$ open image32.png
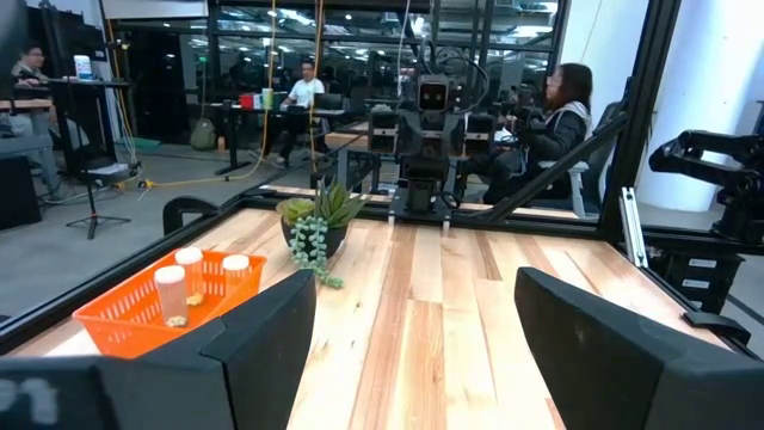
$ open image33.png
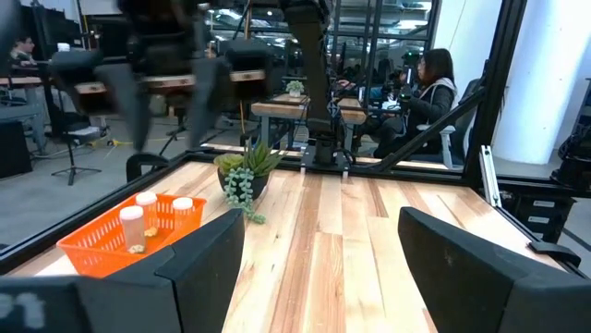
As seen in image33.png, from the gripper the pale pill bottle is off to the left.
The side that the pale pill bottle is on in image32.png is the left.
